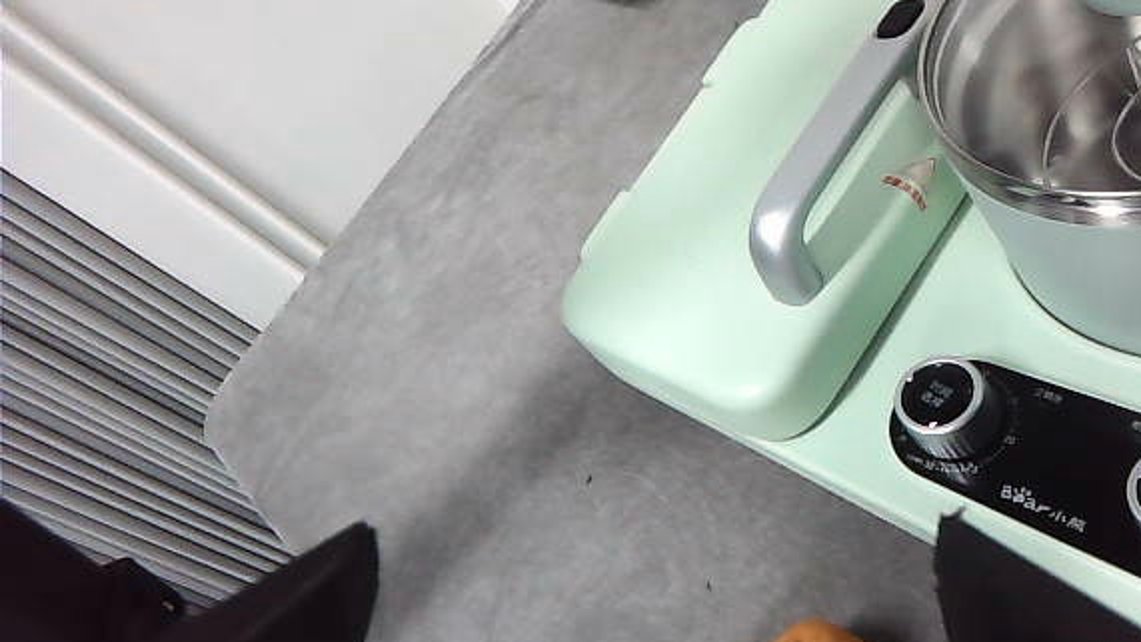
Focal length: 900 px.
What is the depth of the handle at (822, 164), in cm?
36.9
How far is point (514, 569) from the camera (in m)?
0.51
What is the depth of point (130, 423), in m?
1.49
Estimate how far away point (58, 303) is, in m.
1.37
